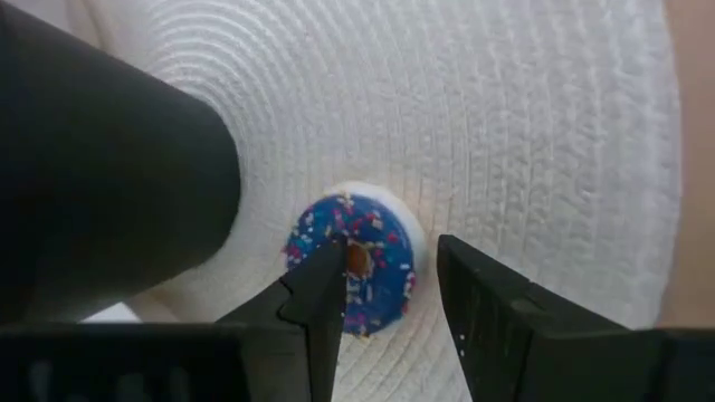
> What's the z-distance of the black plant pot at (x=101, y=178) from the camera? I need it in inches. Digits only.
3.8
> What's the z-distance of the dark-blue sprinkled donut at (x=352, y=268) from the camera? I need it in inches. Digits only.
4.3
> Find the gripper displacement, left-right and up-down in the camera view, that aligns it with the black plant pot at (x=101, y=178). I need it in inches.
left by 3.1 and up by 1.1
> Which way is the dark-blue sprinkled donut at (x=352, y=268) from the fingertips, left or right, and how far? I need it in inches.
left by 0.5
